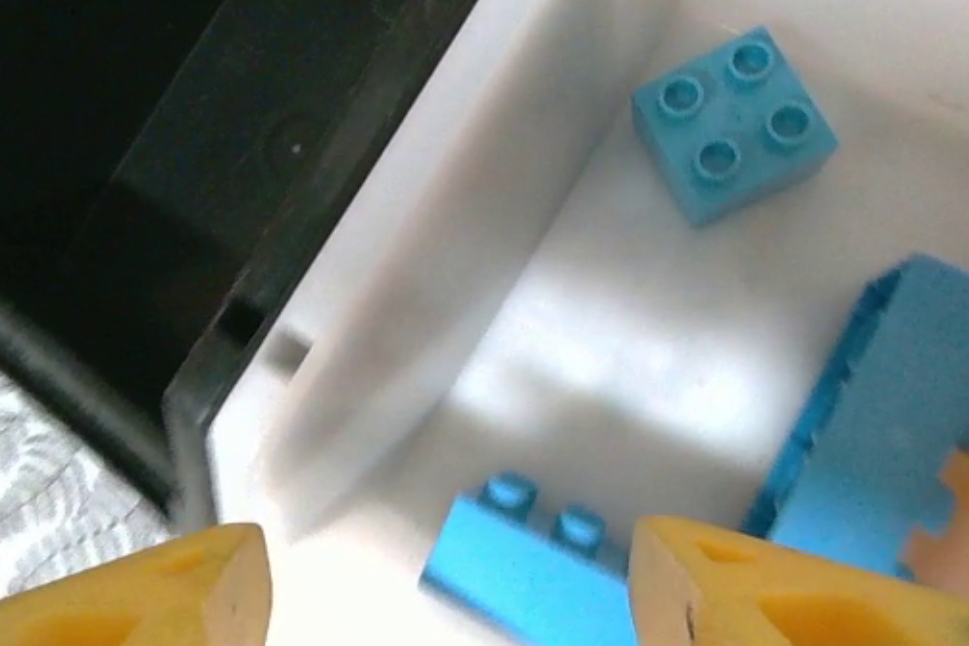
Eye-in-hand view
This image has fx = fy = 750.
Euclidean distance to the blue brick @ (931, 331) from fingertips: 9.8 centimeters.
the blue lego @ (731, 125) from gripper fingertips: 11.5 centimeters.
